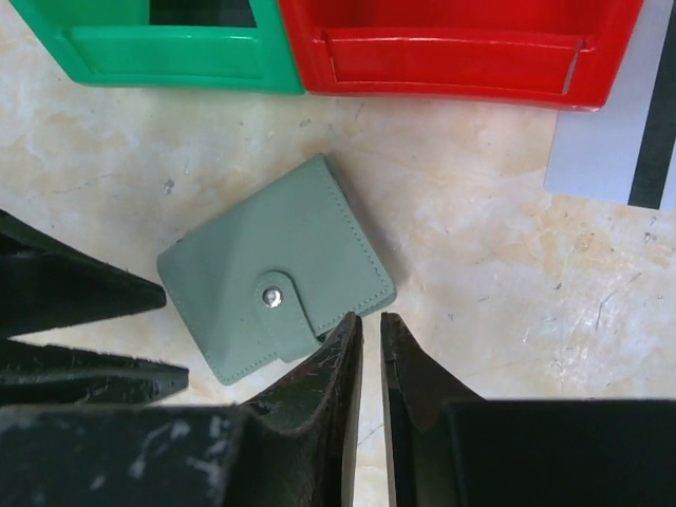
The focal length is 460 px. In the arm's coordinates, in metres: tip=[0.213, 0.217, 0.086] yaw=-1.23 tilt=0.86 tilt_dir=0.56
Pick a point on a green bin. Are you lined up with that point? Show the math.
Green bin: at (121, 42)
Where the gripper would land, going straight down: (412, 294)
Gap right in the image ≈ -0.122 m
Gap up in the image ≈ 0.111 m
Image right, in the arm's axes = (cos(yaw), sin(yaw)) = (cos(-1.23), sin(-1.23)) = (0.334, -0.942)
Image up, in the arm's axes = (-sin(yaw), cos(yaw)) = (0.942, 0.334)
Move = gap right × image right + gap up × image up = -0.122 × (0.334, -0.942) + 0.111 × (0.942, 0.334) = (0.064, 0.152) m
New position = tip + move = (0.213, 0.217) + (0.064, 0.152) = (0.277, 0.369) m
Distance to move = √(0.064² + 0.152²) = 0.165 m
Lined up (within 0.02 m)? 0.165 ≥ 0.02, so no
